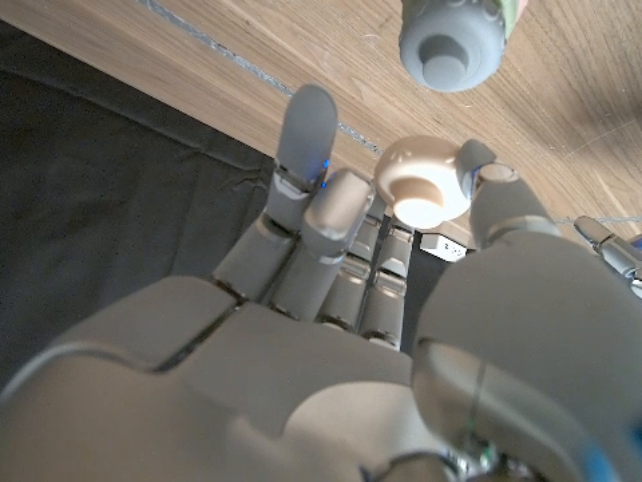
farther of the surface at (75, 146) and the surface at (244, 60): surface at (75, 146)
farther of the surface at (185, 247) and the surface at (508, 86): surface at (185, 247)
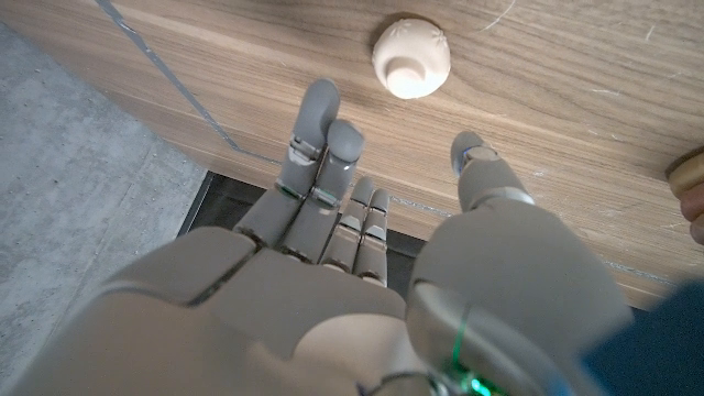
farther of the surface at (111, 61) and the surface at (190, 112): surface at (190, 112)
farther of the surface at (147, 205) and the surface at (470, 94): surface at (147, 205)
